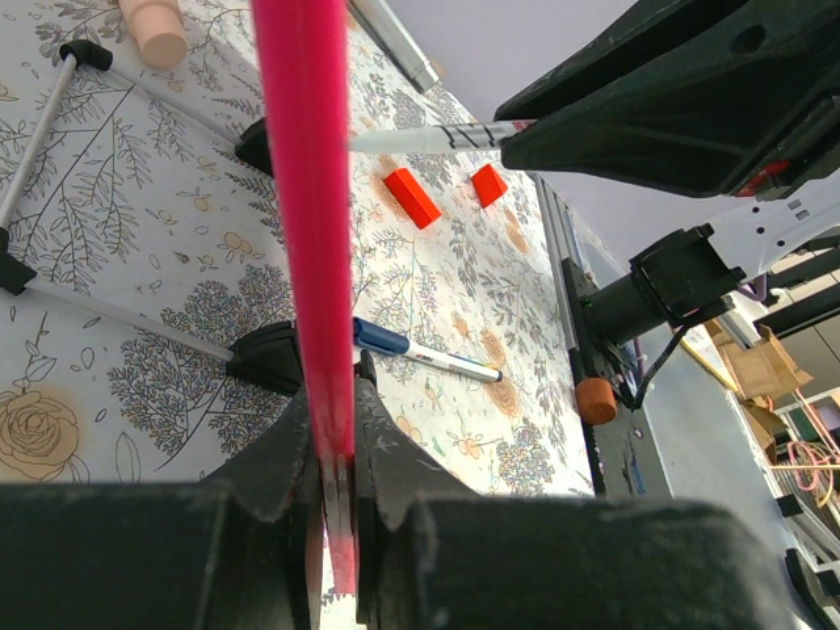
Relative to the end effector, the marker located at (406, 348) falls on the right.
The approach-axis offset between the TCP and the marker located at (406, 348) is 12 centimetres.
